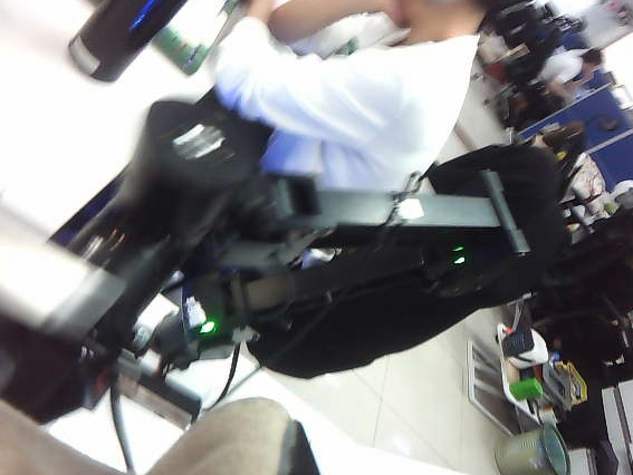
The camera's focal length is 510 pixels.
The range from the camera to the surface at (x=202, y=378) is 0.6 m.
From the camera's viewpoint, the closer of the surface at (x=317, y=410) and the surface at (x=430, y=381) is the surface at (x=317, y=410).
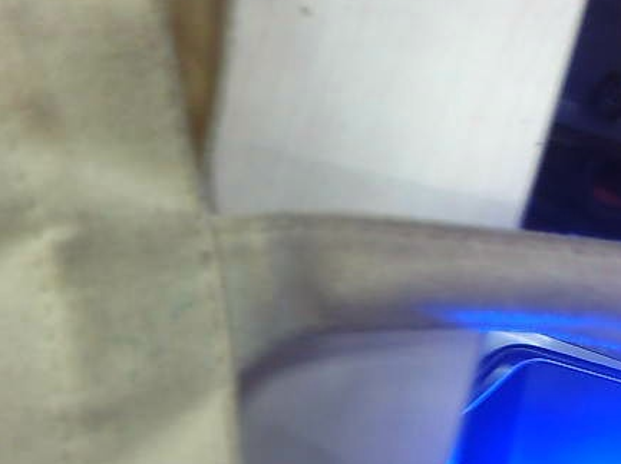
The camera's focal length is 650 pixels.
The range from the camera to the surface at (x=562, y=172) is 0.9 m.
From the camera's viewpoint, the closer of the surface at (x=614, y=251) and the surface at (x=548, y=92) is the surface at (x=614, y=251).
